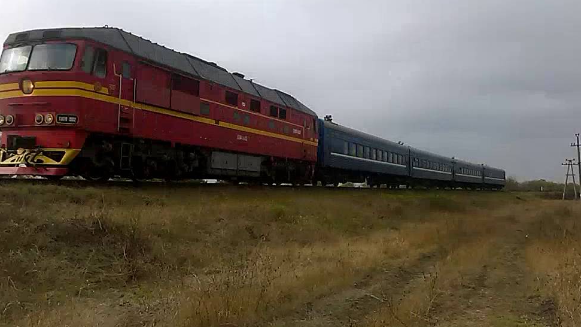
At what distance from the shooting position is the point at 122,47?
39.5 feet

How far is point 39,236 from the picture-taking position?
720 centimetres

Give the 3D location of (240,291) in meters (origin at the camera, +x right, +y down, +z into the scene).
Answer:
(-0.71, 1.80, 6.35)

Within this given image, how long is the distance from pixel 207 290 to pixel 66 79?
7132 millimetres

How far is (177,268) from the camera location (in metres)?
7.84

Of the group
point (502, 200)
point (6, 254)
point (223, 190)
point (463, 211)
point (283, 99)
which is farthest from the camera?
point (502, 200)

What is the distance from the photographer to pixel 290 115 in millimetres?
21356

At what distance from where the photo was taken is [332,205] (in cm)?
1637

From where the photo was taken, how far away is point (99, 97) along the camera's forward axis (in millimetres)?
11124

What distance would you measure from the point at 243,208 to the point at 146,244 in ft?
14.0

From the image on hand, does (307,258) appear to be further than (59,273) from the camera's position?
Yes

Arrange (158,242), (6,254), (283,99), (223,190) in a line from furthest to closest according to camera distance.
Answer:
1. (283,99)
2. (223,190)
3. (158,242)
4. (6,254)

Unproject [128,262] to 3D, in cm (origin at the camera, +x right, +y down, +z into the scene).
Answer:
(-266, 162, 742)

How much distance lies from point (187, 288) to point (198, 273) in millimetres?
1178

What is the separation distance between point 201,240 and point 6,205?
359cm

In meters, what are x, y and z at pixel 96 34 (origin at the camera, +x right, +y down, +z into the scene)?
(-4.94, -3.27, 11.53)

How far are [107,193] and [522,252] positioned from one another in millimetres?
11027

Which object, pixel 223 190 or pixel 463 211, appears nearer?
pixel 223 190

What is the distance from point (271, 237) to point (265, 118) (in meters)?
8.81

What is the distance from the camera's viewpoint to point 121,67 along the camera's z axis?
467 inches

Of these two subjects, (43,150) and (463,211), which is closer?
(43,150)

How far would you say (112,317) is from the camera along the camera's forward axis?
553 centimetres

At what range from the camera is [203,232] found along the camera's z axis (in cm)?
979
